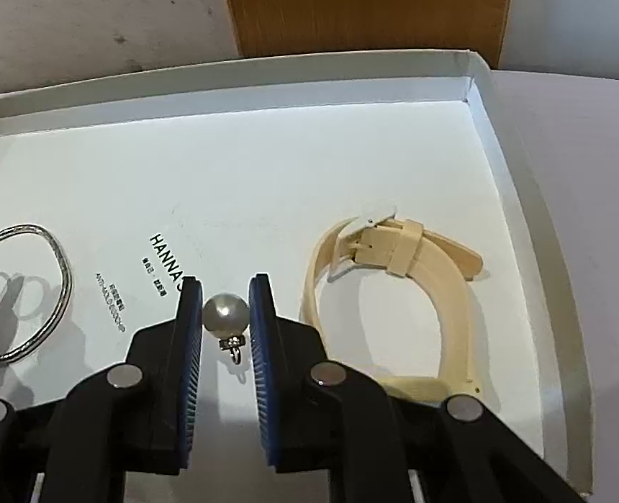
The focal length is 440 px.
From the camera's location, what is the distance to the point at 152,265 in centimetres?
17.2

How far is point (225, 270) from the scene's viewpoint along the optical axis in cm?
17.0

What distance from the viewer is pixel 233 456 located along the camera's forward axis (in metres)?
0.134

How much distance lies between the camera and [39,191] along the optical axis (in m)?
0.195

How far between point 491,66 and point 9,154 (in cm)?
29.8

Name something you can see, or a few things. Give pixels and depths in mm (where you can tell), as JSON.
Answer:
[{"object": "cream watch", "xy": [378, 287], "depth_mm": 163}, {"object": "pearl earring", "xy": [225, 312], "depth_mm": 127}, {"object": "bangle", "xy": [15, 292]}, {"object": "tray", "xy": [544, 258], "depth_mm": 146}]

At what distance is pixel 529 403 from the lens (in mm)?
136

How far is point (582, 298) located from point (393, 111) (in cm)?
12.5

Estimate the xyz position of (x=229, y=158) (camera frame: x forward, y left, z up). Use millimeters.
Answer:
(199, 36, 43)

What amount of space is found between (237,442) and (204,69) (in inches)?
6.50

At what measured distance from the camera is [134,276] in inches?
6.66

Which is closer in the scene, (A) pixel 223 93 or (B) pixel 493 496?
(B) pixel 493 496

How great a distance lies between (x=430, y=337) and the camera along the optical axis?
0.499ft

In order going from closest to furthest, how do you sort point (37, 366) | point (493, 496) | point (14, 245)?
point (493, 496), point (37, 366), point (14, 245)

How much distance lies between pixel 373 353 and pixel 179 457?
0.309 ft

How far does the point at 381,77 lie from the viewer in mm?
200

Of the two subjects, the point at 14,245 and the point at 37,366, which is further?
the point at 14,245

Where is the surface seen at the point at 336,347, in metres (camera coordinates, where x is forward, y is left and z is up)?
(0.153, -0.010, -0.033)
